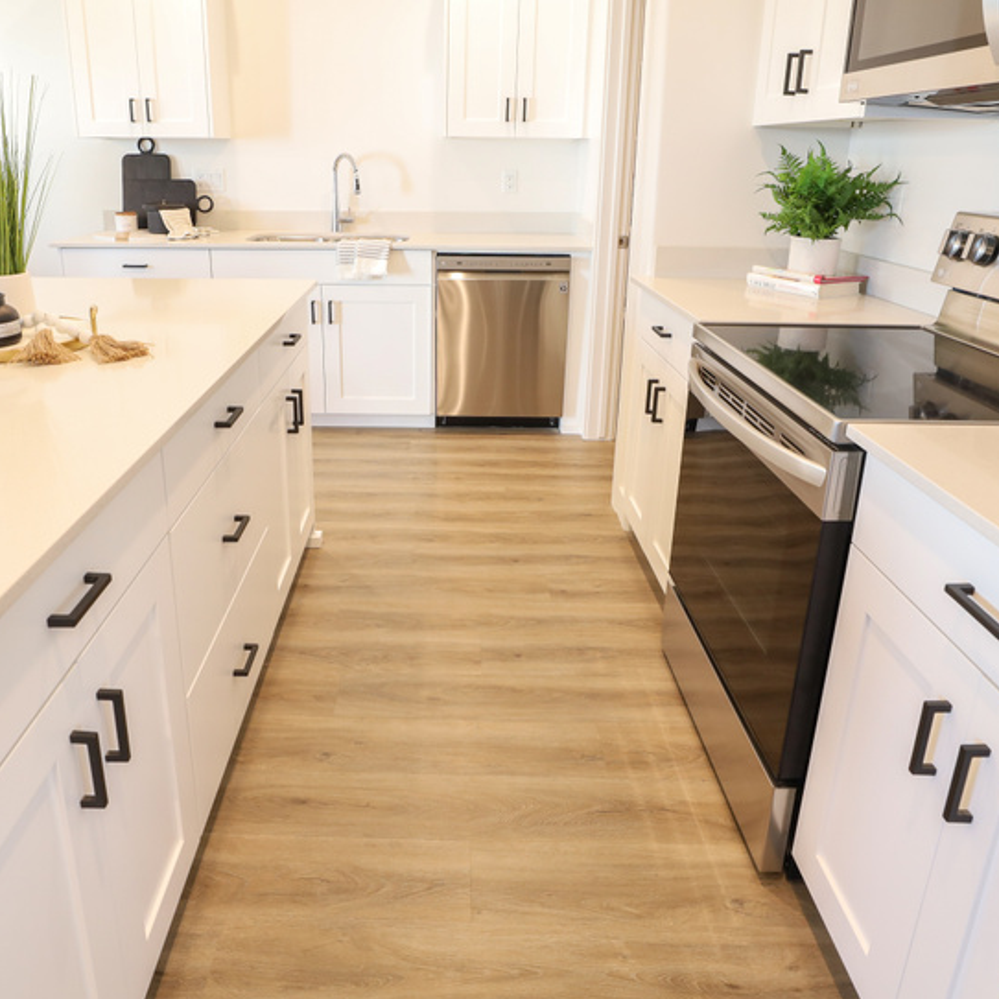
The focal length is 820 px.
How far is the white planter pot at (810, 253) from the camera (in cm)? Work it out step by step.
Endpoints: (787, 256), (839, 256)
True size ≈ 14.3 cm
Apparent size = 839 - 787 = 52 px
Depth = focal length * true size / apparent size = 820 * 14.3 / 52 = 225.5 cm
